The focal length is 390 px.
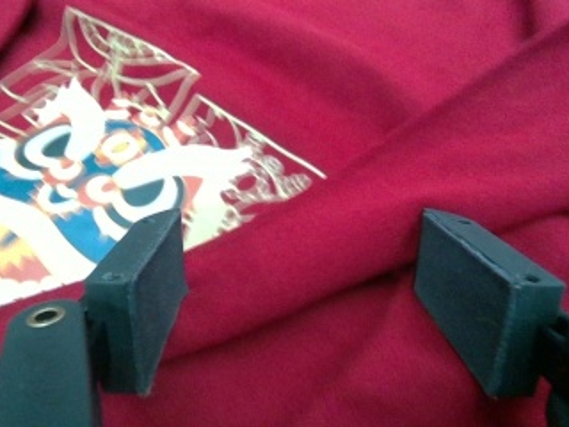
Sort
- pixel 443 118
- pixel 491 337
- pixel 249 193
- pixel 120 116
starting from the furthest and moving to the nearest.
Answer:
pixel 120 116, pixel 249 193, pixel 443 118, pixel 491 337

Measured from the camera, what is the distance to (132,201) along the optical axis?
0.437 ft

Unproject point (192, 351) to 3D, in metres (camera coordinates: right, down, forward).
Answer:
(-0.021, 0.032, 0.088)

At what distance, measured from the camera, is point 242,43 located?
0.570ft

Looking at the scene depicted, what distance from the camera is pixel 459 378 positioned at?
83 mm

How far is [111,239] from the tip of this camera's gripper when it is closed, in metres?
0.062

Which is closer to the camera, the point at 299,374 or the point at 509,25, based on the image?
the point at 299,374

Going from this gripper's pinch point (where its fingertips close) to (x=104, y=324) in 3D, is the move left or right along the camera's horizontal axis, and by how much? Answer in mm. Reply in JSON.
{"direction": "left", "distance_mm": 35}

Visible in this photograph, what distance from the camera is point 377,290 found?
98mm

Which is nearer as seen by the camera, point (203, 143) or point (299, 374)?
point (299, 374)

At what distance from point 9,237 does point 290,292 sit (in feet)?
0.326

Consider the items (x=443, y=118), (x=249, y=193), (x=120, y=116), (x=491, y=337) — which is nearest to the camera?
(x=491, y=337)

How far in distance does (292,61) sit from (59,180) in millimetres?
104

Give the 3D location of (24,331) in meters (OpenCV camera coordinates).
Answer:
(-0.041, 0.019, 0.059)

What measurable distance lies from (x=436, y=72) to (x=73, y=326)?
0.518 ft

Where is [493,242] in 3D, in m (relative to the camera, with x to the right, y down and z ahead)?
(0.042, 0.006, 0.080)

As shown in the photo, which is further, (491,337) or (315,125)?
(315,125)

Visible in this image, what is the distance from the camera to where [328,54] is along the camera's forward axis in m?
0.159

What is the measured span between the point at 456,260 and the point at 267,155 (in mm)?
79

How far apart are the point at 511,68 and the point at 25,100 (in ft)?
0.612

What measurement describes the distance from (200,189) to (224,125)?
0.030 m

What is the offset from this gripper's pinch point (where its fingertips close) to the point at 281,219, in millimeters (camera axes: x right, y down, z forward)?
(-4, -5, -16)

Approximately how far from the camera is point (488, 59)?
16.7 centimetres

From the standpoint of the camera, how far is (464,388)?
0.082m

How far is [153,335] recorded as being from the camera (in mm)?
73

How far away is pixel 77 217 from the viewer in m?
0.129

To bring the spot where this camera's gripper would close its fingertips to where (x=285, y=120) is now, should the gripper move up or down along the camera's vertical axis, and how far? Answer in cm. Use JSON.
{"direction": "up", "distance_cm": 4.2}
